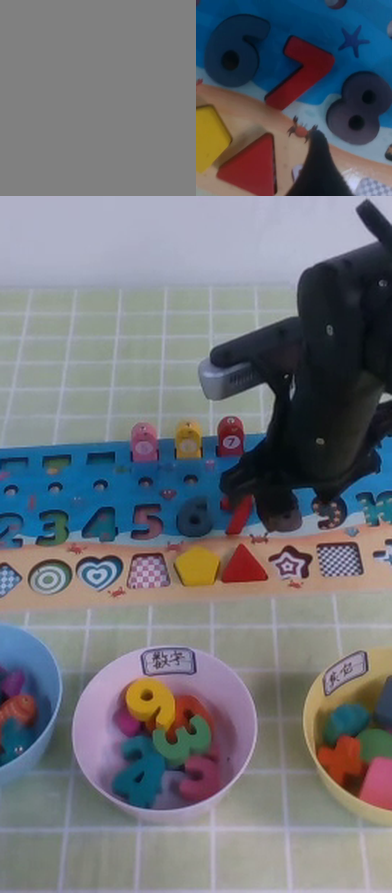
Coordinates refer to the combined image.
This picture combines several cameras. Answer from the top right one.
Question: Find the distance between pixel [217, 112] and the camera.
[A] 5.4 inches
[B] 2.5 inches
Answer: A

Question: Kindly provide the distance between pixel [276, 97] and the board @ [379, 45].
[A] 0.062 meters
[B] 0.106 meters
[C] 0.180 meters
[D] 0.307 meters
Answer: A

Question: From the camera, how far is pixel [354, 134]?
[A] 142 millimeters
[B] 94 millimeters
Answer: A

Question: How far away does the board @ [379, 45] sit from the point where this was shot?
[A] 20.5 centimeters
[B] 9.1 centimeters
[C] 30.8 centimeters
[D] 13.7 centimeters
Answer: D

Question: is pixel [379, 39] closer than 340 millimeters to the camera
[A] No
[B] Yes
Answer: B

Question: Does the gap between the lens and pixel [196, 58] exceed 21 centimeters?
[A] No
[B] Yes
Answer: A

